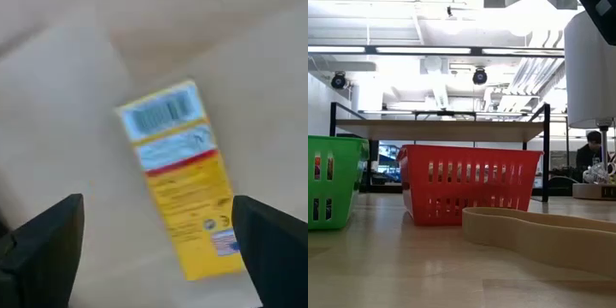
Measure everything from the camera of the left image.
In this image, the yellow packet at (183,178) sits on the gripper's right.
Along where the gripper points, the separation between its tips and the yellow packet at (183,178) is 1.2 in.
